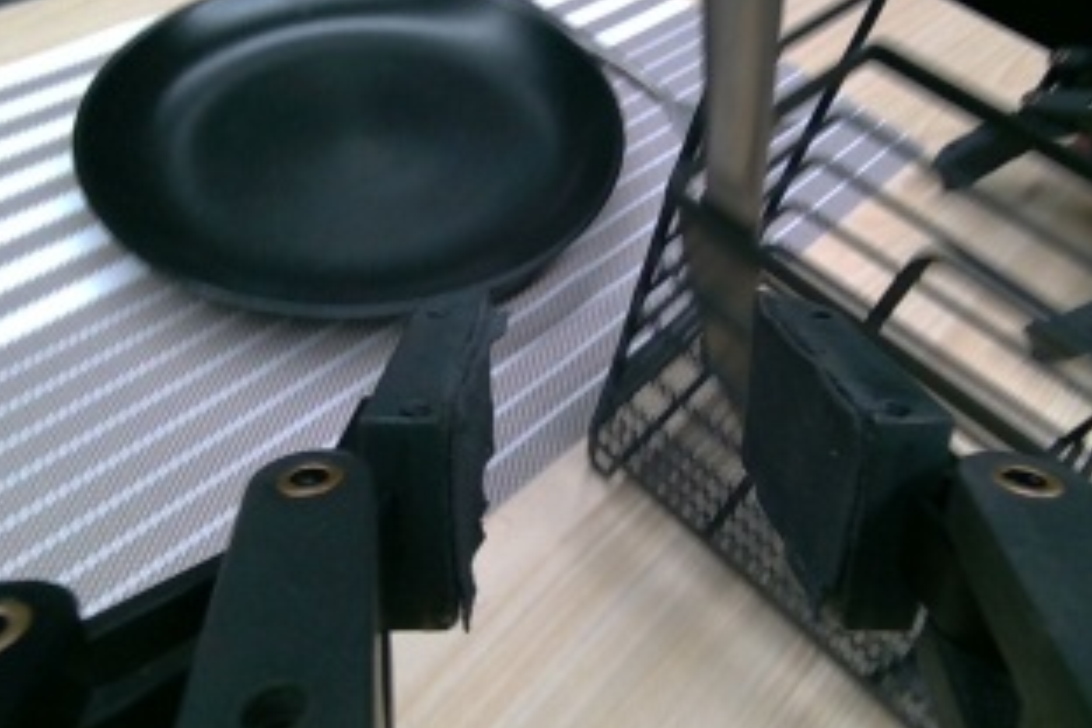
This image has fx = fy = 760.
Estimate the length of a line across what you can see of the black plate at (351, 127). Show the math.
Physical size ≈ 20.5 cm
Edge pixels: (75, 143), (621, 143)
Size in the image = 621 - 75 = 546 px
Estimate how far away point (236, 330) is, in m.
0.267
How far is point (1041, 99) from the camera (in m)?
0.321
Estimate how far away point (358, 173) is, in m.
0.310
